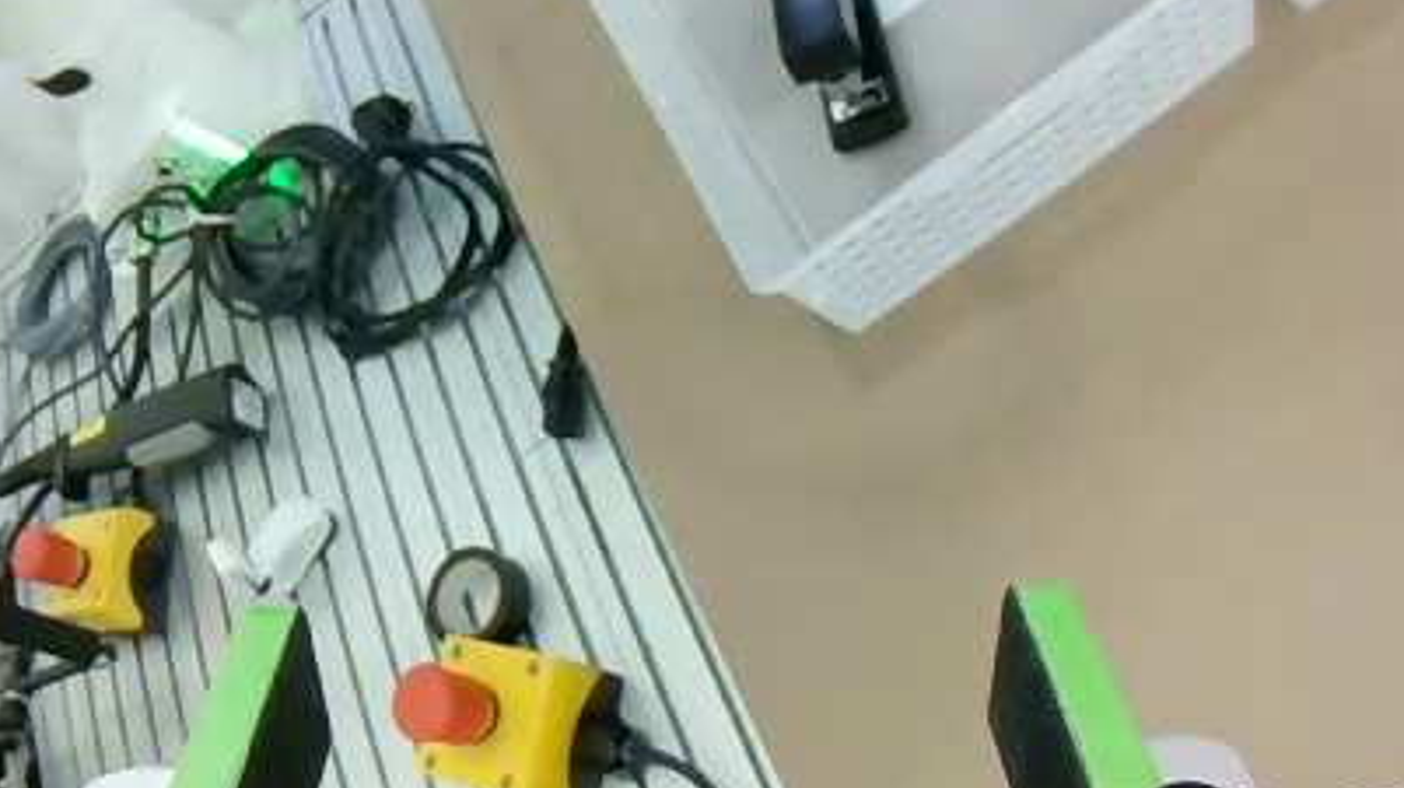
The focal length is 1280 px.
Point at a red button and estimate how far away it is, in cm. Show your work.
Location: (428, 705)
Edges: (393, 702), (495, 702)
Size in the image = 495 - 393 = 102 px
Actual size ≈ 4.8 cm
Distance from the camera = focal length · actual size / size in the image = 1280 · 4.8 / 102 = 60.2 cm
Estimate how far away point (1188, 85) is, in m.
0.440
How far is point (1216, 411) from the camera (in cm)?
39.6
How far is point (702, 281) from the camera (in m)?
0.531
